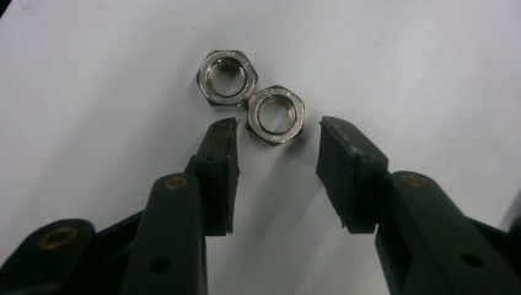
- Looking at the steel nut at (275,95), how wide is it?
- 2.0 cm
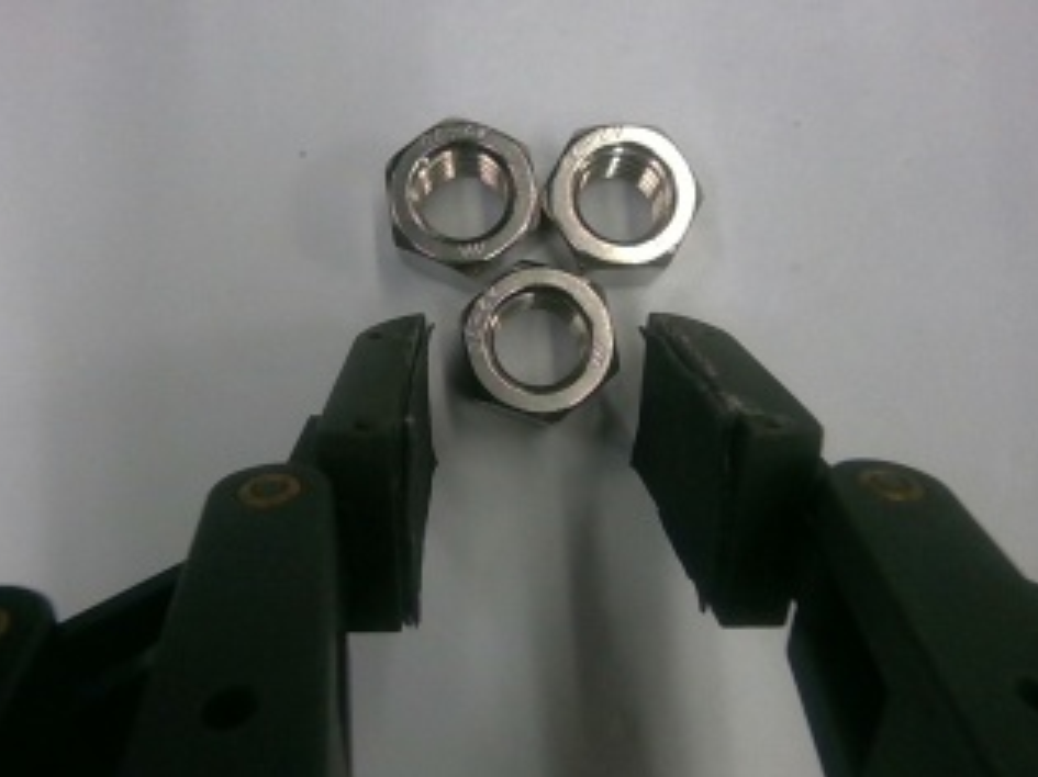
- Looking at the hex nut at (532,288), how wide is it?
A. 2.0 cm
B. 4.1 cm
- A
